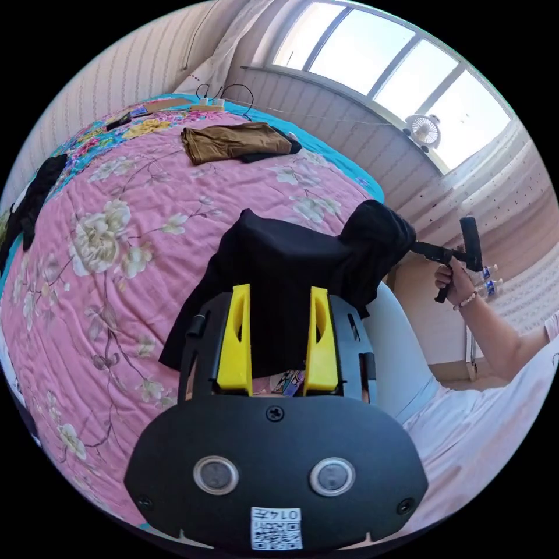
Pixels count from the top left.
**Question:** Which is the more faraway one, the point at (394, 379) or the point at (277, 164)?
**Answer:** point at (277, 164)

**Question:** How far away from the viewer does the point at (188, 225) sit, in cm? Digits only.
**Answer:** 26.1

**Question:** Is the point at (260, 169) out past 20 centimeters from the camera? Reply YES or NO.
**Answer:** YES

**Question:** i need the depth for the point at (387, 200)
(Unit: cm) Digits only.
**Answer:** 114.0

